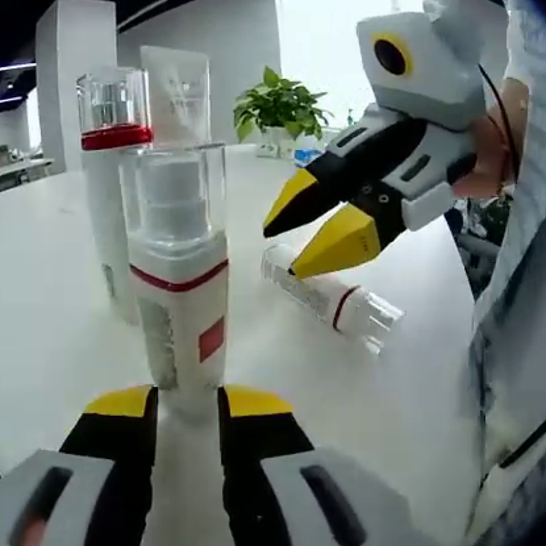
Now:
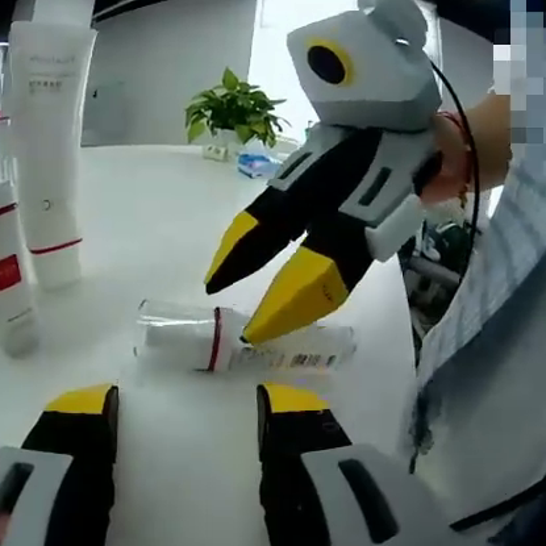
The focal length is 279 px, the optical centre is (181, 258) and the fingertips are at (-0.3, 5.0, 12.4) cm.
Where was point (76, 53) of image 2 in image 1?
[200, 77]
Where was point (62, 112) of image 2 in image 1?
[198, 127]
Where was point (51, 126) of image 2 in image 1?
[190, 141]
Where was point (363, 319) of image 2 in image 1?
[417, 290]
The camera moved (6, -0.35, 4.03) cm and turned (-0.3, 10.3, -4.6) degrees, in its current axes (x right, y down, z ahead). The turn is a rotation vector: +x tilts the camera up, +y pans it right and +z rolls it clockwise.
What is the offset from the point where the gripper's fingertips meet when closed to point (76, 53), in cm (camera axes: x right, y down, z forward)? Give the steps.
Same point in image 1: (200, 77)
Lens distortion: too large to triangulate
Estimated depth ~ 13.3 cm
Right of the camera ~ -6.7 cm
Down from the camera ~ -13.2 cm
From the fingertips = (right, down, depth) - fingertips = (-6.7, -13.2, 13.3) - (-0.3, 5.0, 12.4) = (-6.4, -18.2, 0.9) cm
Between the fingers? no
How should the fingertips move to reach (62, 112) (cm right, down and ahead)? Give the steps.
Same point in image 1: (198, 127)
Lens distortion: too large to triangulate
Estimated depth ~ 14.5 cm
Right of the camera ~ -7.4 cm
Down from the camera ~ -9.1 cm
From the fingertips = (right, down, depth) - fingertips = (-7.4, -9.1, 14.5) - (-0.3, 5.0, 12.4) = (-7.1, -14.1, 2.1) cm
Between the fingers? no
